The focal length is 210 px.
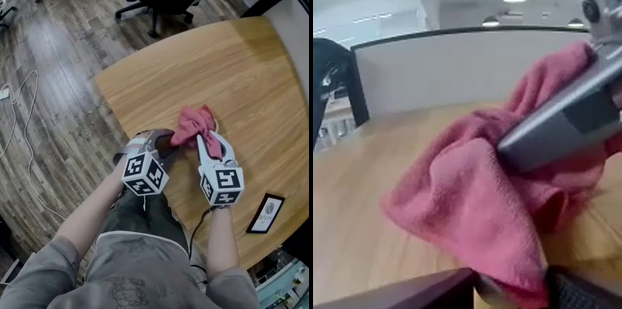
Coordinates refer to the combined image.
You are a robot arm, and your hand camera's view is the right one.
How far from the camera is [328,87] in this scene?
0.679m

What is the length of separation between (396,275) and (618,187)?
0.212 meters

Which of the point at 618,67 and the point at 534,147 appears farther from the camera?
the point at 534,147

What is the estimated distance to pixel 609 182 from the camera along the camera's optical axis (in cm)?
18.9

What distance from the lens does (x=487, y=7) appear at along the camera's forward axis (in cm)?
589.4

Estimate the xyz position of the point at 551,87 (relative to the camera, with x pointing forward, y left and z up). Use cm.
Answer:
(11.4, -4.7, 3.9)

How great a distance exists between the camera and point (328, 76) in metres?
0.668

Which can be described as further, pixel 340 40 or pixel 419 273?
pixel 340 40

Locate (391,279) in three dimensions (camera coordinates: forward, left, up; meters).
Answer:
(0.131, 0.053, -0.082)

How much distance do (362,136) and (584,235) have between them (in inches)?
20.50

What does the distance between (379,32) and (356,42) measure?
592 millimetres

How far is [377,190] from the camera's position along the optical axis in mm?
251

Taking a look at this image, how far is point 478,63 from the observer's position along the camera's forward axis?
2.338 ft

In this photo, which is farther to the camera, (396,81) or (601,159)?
(396,81)

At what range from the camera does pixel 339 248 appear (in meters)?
0.165

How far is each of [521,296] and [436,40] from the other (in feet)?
2.460

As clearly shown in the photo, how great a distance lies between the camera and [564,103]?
0.315 feet
